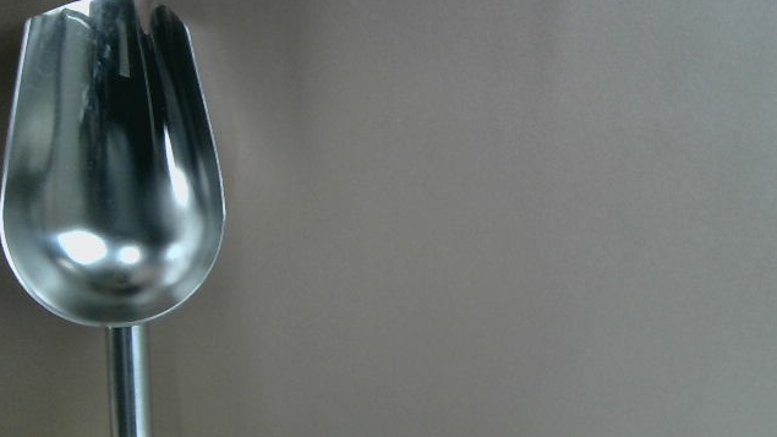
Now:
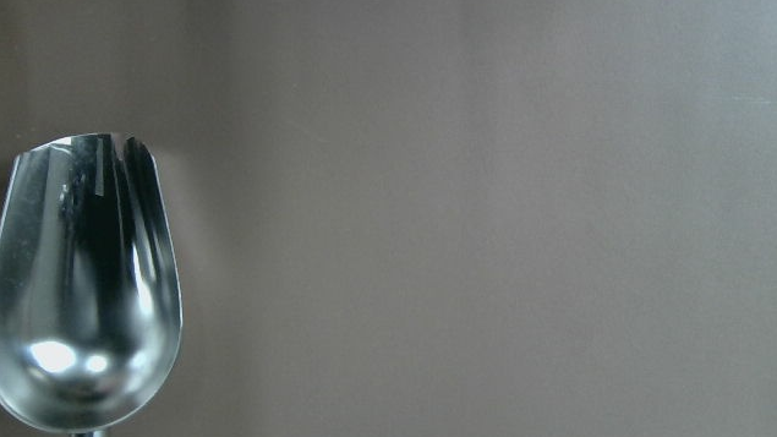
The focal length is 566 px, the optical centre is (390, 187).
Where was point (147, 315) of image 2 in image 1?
[182, 204]
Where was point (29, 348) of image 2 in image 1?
[56, 237]
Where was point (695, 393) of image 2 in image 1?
[743, 301]
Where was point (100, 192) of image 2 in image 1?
[126, 67]
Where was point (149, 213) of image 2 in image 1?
[183, 93]
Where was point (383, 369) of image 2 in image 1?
[429, 268]
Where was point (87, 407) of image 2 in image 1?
[122, 299]
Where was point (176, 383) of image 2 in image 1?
[211, 277]
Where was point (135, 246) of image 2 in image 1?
[166, 129]
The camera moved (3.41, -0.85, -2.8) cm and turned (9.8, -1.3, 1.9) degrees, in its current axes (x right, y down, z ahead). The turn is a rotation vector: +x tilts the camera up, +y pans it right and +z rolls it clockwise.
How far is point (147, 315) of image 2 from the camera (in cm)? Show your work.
Same point in image 1: (182, 204)
Lens distortion: small
With the camera's turn undone = (182, 204) rotated by (-9.8, 1.3, -1.9) degrees = (195, 309)
Parallax in x = 195 − 147 = 48 px
Pixels from centre = 195 − 390 = -195 px
Depth = (focal length × move right − pixels from centre × move ahead) ÷ parallax = (566 × 3.41 − (-195) × (-2.8)) ÷ 48 = (1930.06 − 546) ÷ 48 = 1384.06 ÷ 48 = 28.8 cm
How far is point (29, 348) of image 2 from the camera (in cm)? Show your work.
Same point in image 1: (56, 237)
Lens distortion: small
With the camera's turn undone = (56, 237) rotated by (-9.8, 1.3, -1.9) degrees = (66, 347)
Parallax in x = 66 − 29 = 37 px
Pixels from centre = 66 − 390 = -324 px
Depth = (focal length × move right − pixels from centre × move ahead) ÷ parallax = (566 × 3.41 − (-324) × (-2.8)) ÷ 37 = (1930.06 − 907.2) ÷ 37 = 1022.86 ÷ 37 = 27.6 cm
